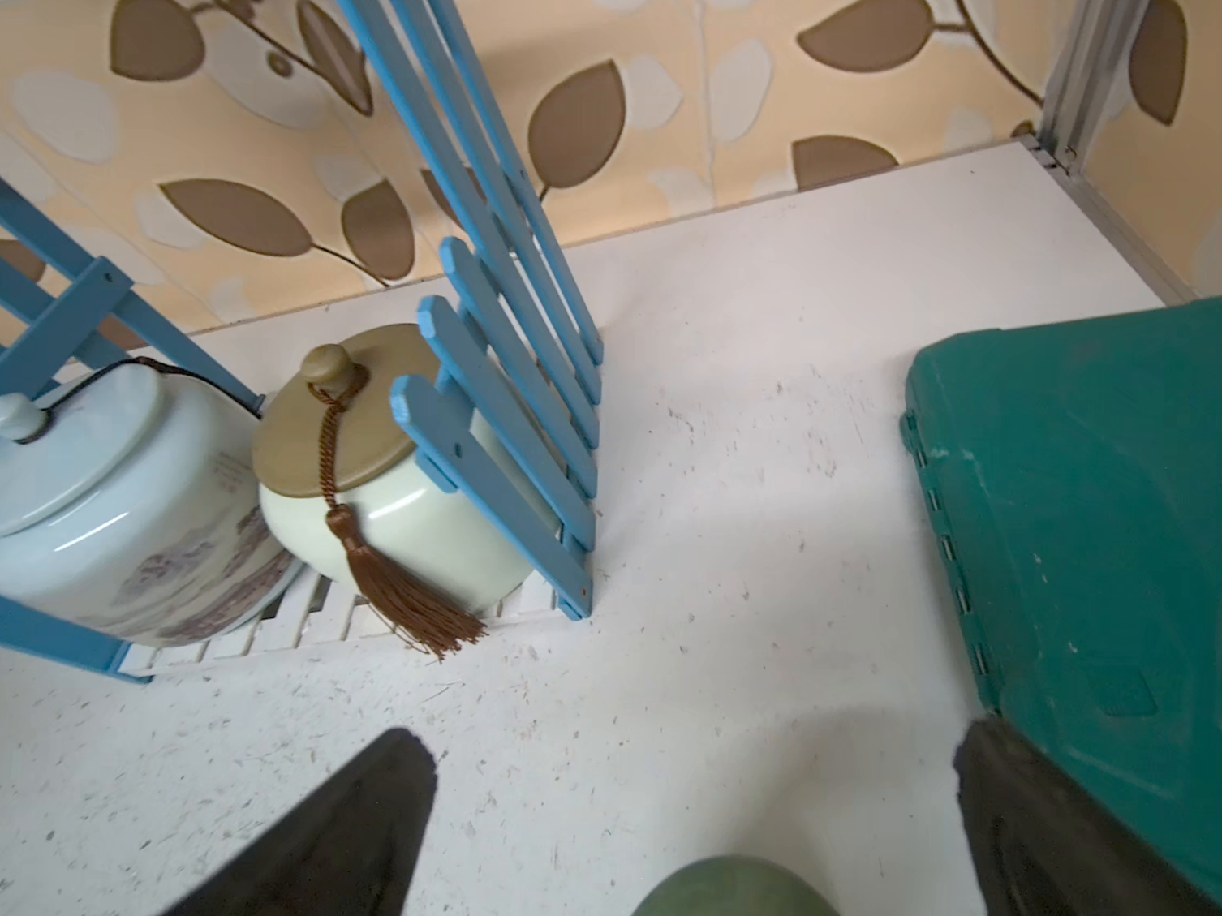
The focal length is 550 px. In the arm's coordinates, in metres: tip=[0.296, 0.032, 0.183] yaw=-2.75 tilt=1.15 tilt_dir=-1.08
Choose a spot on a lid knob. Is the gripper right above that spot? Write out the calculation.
Lid knob: pixel (327, 364)
Where the gripper would land: (772, 858)
Gap right in the picture ≈ -0.165 m
Gap up in the picture ≈ 0.153 m
Picture right, in the arm's axes = (cos(yaw), sin(yaw)) = (cos(-2.75), sin(-2.75)) = (-0.924, -0.382)
Picture up, in the arm's axes = (-sin(yaw), cos(yaw)) = (0.382, -0.924)
Move = gap right × picture right + gap up × picture up = -0.165 × (-0.924, -0.382) + 0.153 × (0.382, -0.924) = (0.211, -0.078) m
New position = tip + move = (0.296, 0.032) + (0.211, -0.078) = (0.507, -0.046) m
Distance to move = √(0.211² + (-0.078)²) = 0.225 m
Lined up (within 0.02 m)? 0.225 ≥ 0.02, so no
